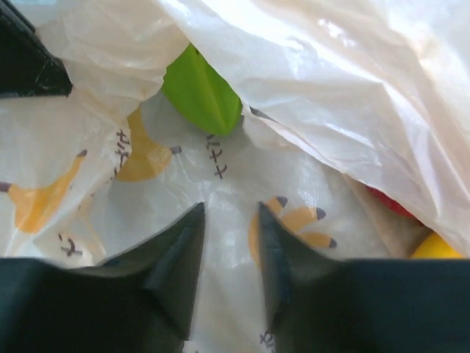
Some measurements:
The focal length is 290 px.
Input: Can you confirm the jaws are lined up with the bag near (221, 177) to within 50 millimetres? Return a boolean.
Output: True
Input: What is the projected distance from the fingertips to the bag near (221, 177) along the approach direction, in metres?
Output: 0.050 metres
